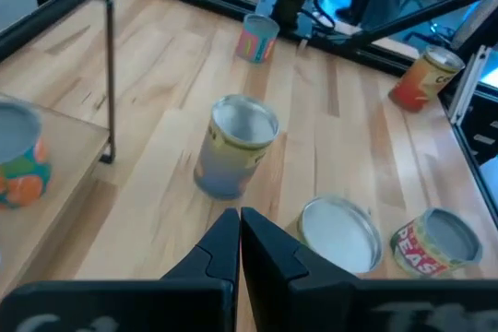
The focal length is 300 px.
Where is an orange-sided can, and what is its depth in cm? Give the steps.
Location: (439, 65)
Edge pixels: (412, 65), (438, 91)
Size in pixels = √((438 - 412)² + (91 - 65)²) = 37 px
Actual size ≈ 6.4 cm
Depth = focal length × actual size / size in pixels = 300 × 6.4 / 37 = 51.9 cm
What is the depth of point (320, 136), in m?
0.45
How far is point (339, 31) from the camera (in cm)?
69.4
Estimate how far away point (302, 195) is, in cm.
37.4
